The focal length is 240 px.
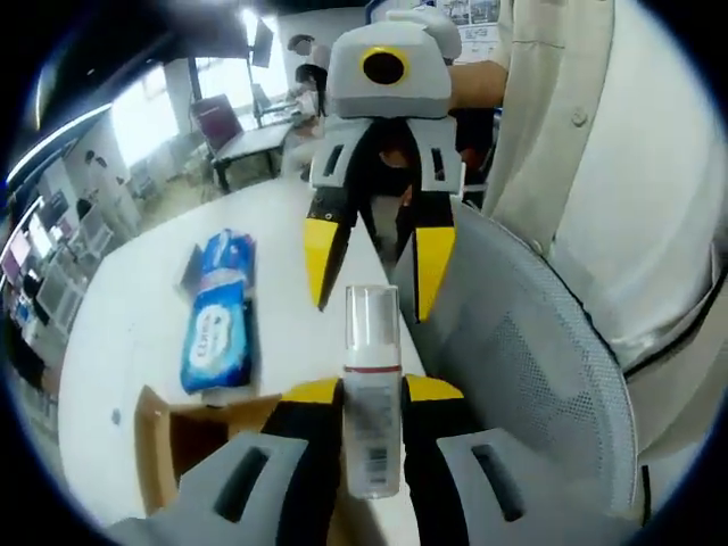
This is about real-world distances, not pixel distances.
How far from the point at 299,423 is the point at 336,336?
25.7 centimetres

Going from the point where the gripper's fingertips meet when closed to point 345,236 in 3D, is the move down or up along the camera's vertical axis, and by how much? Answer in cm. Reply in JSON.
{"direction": "up", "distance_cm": 7.0}

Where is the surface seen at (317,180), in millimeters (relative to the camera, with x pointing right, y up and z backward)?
(-33, 54, -134)

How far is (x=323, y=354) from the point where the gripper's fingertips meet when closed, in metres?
0.20

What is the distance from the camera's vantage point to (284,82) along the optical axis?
290.4 centimetres

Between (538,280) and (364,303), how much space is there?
0.17 m

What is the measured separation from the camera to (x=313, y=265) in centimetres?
12.7

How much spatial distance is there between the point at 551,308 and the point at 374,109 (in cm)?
21.6

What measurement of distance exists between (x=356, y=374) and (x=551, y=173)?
0.769 ft

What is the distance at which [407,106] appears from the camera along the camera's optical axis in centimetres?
12.4

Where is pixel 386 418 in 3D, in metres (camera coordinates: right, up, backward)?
(0.006, -0.067, -0.095)

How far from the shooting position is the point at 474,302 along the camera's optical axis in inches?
10.11

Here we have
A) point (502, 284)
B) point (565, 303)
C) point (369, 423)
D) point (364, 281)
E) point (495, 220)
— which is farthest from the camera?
point (364, 281)

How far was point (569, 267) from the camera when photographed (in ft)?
0.52

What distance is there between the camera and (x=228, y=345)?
0.894 ft

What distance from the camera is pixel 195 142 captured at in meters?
3.01

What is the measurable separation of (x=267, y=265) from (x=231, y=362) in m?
0.21

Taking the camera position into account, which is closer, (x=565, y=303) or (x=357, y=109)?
(x=357, y=109)

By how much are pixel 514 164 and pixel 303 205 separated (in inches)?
18.56

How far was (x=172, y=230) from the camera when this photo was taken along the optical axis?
0.57 metres

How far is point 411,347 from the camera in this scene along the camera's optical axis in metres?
0.30

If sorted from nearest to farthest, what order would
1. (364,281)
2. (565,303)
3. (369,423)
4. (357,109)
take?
(369,423) → (357,109) → (565,303) → (364,281)

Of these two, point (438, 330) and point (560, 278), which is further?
point (438, 330)

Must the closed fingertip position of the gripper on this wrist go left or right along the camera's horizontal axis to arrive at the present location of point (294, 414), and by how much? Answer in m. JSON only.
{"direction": "left", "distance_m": 0.025}

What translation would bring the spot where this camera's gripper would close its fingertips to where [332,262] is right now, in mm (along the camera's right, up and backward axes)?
(-20, 55, -6)

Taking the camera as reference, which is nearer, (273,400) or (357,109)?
(357,109)

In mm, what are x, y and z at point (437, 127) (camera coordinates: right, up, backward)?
(41, 92, -131)
